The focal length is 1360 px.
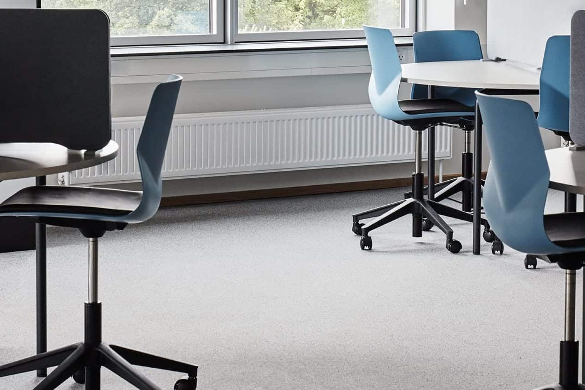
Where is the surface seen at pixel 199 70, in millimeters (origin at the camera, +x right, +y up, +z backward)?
(-514, 693, -7541)

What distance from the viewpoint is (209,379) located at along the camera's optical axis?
13.5 ft

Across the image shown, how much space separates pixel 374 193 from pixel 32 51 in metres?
4.84

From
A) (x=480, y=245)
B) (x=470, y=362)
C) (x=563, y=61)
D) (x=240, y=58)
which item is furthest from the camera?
(x=240, y=58)

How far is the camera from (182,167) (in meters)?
7.57

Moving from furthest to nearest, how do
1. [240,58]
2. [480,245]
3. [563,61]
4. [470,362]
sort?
[240,58] > [480,245] > [563,61] > [470,362]

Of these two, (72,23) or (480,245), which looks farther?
(480,245)

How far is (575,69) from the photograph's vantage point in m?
3.43

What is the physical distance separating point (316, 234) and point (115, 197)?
2936 millimetres

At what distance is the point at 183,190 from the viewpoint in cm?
789

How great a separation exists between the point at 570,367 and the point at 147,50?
455 cm

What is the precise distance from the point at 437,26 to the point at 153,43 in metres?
1.88

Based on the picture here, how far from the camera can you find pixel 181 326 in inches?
189

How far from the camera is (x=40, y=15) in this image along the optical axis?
363cm

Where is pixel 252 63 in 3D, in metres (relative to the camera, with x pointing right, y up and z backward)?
(-0.23, 0.75, -7.72)

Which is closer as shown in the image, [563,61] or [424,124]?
[563,61]

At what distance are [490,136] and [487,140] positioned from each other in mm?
20

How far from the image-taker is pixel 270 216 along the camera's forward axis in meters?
7.39

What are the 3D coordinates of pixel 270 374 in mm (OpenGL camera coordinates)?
(-66, -550, -4174)

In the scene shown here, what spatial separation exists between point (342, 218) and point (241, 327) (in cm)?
258

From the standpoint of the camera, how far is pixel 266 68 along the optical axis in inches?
307

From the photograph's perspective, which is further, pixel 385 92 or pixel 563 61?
pixel 385 92

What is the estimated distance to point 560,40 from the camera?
536 centimetres
